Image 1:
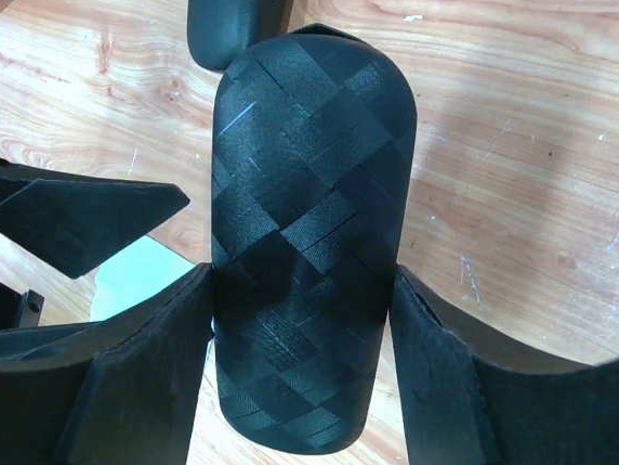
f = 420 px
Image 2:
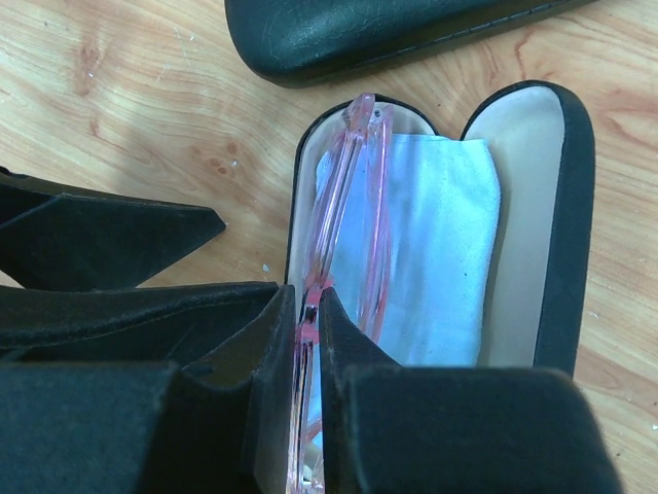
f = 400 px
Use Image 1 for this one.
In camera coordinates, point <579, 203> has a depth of 0.18 m.
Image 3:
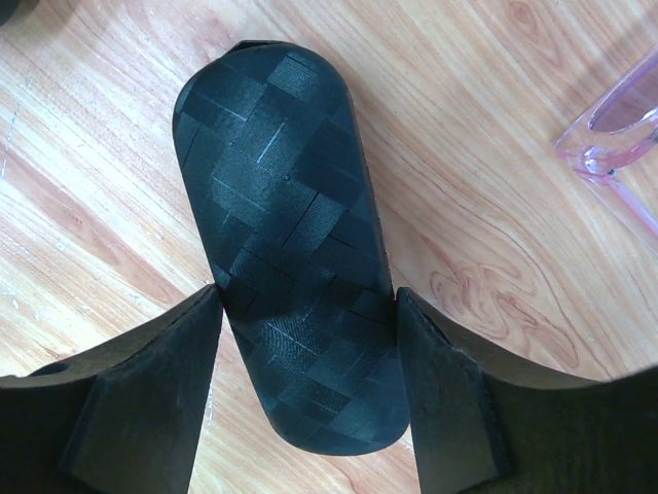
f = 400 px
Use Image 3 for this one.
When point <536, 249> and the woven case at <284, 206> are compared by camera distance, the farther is point <536, 249>.
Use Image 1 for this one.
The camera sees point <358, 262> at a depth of 0.13 m.
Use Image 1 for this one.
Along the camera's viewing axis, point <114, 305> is 0.36 m out.
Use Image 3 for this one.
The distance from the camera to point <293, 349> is 0.14 m.
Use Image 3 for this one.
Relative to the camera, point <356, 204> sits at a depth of 0.12 m.
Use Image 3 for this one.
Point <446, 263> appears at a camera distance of 0.17 m.
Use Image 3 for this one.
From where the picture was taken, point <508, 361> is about 0.08 m away.
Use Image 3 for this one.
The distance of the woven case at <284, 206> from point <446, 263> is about 0.08 m.
